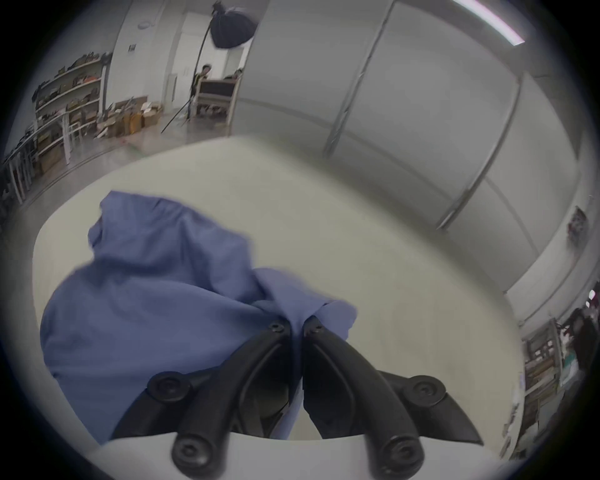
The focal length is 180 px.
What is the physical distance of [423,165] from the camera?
0.921m

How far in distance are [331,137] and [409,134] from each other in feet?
1.751

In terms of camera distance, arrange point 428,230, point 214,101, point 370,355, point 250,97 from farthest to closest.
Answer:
point 214,101 → point 250,97 → point 428,230 → point 370,355

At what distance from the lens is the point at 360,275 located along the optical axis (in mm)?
329

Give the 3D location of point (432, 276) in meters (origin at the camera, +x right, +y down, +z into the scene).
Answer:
(0.381, 0.103, 0.414)

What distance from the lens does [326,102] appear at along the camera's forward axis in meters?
0.970

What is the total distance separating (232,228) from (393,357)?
35.6 cm

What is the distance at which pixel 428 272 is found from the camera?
0.420 metres

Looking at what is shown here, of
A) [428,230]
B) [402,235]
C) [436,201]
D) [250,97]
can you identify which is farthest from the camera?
[250,97]

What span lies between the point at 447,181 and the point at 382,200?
722mm

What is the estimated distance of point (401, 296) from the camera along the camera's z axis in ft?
1.064

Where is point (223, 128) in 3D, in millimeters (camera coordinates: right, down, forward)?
(-1284, -1885, 2422)

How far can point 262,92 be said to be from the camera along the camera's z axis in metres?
1.082

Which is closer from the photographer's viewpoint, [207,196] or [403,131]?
[207,196]

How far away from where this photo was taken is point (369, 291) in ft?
1.011

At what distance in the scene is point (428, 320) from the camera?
297mm

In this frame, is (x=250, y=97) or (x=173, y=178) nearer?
(x=173, y=178)

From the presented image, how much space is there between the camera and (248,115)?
1244mm

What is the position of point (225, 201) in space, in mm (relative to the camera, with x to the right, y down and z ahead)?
(-157, -82, 346)

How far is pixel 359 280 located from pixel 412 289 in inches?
6.07

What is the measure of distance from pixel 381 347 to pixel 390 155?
1164 mm

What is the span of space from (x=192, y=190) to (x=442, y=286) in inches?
27.48

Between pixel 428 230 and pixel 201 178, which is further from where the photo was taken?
pixel 428 230
